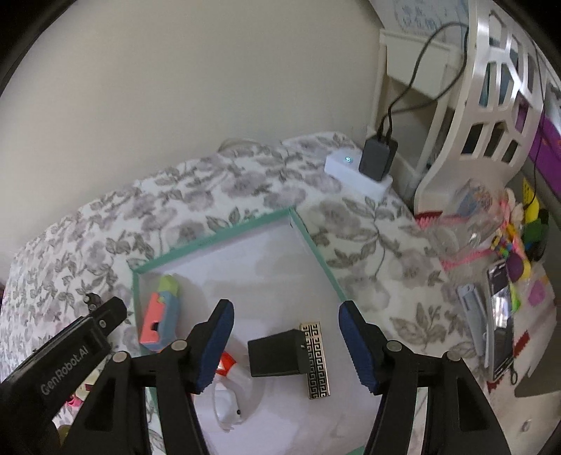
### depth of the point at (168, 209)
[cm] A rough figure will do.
33 centimeters

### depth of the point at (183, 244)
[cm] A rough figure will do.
29 centimeters

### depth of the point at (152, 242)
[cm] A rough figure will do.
29 centimeters

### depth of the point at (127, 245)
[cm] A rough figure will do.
29 centimeters

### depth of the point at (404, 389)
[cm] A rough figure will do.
5 centimeters

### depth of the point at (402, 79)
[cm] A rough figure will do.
28 centimeters

